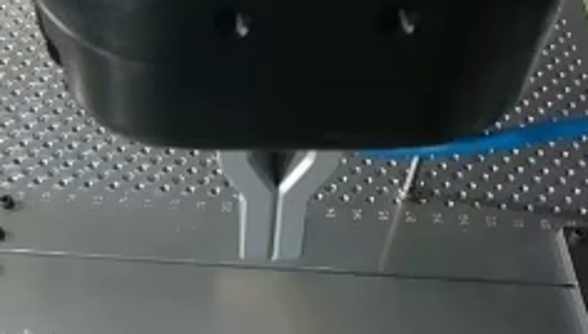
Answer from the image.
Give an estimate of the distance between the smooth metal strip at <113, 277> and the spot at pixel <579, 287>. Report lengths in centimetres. 32.8cm
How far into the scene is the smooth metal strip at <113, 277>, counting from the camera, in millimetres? 521mm
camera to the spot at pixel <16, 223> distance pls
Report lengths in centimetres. 54.6cm
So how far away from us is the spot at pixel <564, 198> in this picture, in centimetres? 61.6cm
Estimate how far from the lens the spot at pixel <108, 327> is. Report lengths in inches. 19.4in
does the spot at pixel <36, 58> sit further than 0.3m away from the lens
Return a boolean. true
